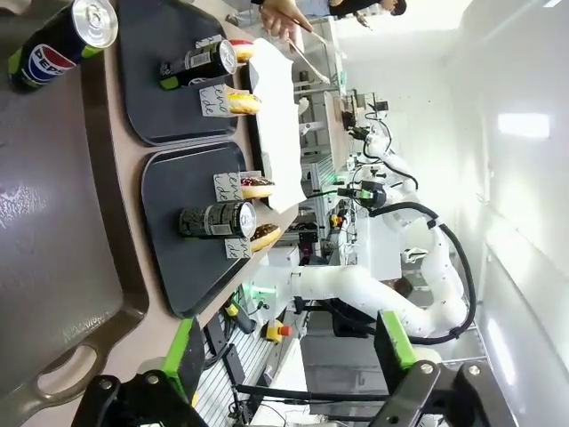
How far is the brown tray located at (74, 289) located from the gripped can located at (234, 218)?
About 228 mm.
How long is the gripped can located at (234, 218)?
About 116 mm.
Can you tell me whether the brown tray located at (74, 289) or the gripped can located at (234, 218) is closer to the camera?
The brown tray.
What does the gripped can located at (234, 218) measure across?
About 46 mm.
